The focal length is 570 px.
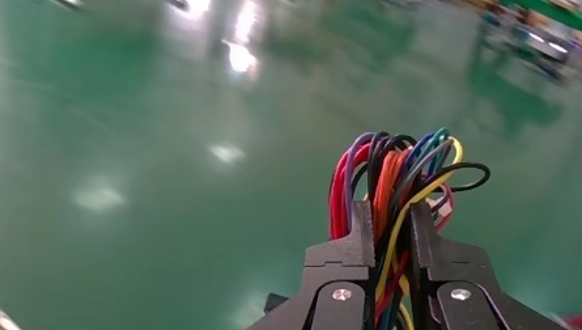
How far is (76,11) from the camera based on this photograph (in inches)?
145.76

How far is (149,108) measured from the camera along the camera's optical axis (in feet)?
9.409

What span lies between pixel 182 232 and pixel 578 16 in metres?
5.662

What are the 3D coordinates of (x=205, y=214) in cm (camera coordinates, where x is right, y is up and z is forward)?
(-32.1, -19.3, 224.3)

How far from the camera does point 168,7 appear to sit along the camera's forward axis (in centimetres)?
419.3

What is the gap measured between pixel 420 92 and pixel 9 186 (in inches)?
111.85

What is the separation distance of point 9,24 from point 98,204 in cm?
168.5

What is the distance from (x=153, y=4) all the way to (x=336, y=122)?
173.4cm

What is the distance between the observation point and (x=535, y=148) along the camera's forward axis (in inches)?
150.73

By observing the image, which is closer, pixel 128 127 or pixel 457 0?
pixel 128 127

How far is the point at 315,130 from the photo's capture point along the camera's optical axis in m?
3.069

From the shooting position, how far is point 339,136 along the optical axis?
10.114 feet

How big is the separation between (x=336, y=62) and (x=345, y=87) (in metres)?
0.431

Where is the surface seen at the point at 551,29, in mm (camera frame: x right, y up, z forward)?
(3000, 1562, 6412)

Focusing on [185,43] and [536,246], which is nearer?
[536,246]

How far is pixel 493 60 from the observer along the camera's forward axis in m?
5.594

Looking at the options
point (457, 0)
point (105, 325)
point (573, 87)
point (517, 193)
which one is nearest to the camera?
point (105, 325)

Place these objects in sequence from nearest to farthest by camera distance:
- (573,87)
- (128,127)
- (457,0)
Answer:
(128,127), (573,87), (457,0)

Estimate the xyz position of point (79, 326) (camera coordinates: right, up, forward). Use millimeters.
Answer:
(-601, -465, 1667)

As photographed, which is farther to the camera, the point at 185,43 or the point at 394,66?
the point at 394,66

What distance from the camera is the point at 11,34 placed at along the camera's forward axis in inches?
126.05

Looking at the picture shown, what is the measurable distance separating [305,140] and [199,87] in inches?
27.30

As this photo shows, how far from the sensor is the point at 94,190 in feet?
7.299
